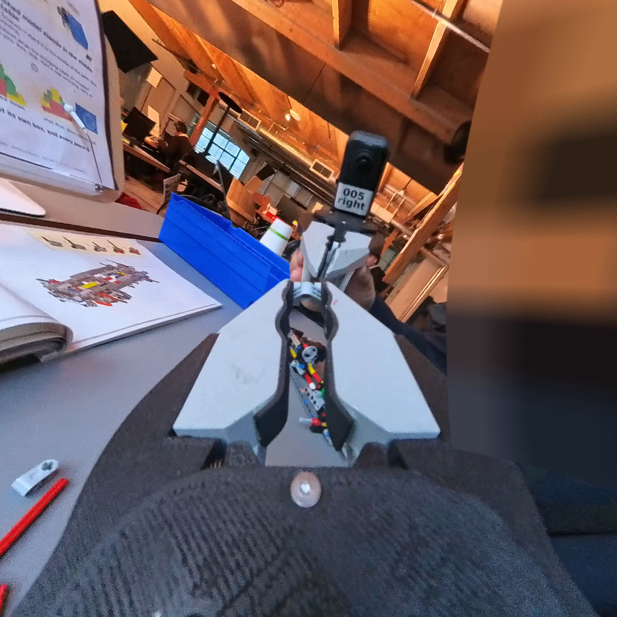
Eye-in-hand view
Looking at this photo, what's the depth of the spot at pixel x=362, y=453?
About 59 millimeters from the camera.

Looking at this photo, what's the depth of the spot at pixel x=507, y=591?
About 39 millimeters from the camera.

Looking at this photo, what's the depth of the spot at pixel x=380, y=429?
About 64 millimeters from the camera.

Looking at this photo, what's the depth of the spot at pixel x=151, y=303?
About 319 millimeters from the camera.

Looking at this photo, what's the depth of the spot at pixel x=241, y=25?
About 3779 millimeters from the camera.

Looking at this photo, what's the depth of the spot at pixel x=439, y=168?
About 3795 millimeters from the camera.

